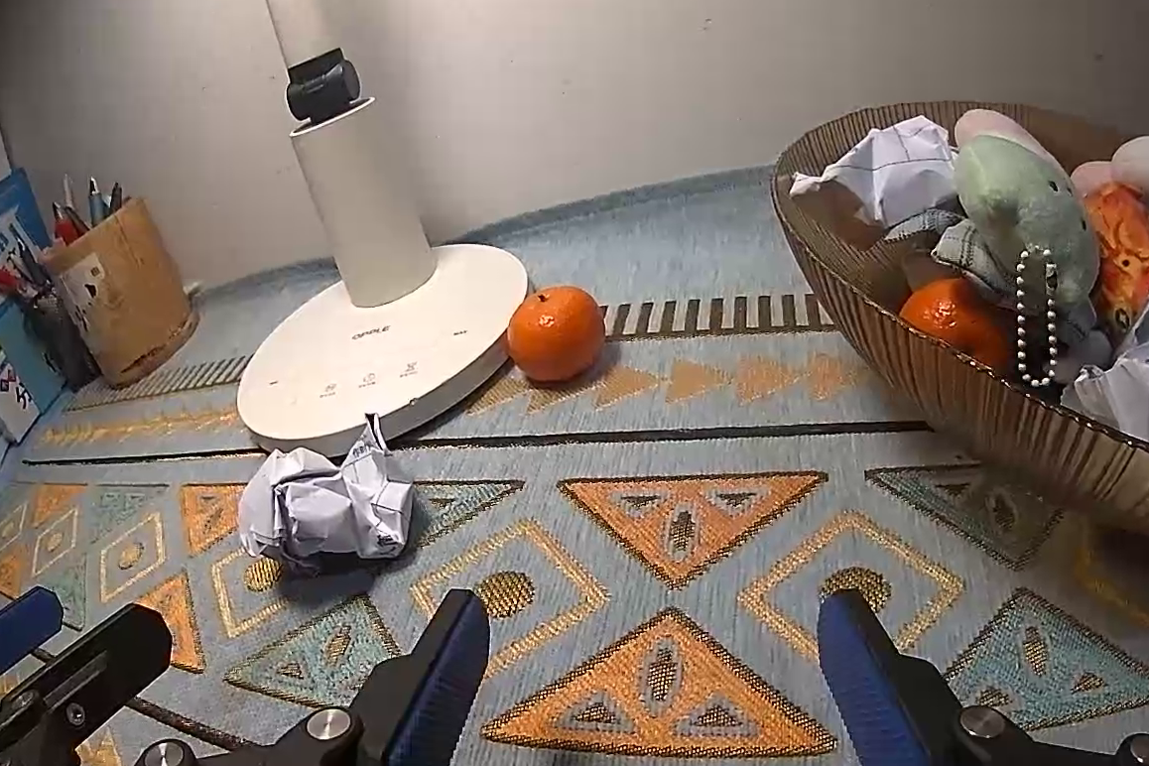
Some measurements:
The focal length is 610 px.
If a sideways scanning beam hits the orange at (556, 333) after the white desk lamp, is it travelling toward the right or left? right
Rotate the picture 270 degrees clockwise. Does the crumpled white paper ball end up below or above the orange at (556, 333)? below
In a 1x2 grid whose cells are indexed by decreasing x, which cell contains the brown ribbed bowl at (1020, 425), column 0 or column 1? column 0
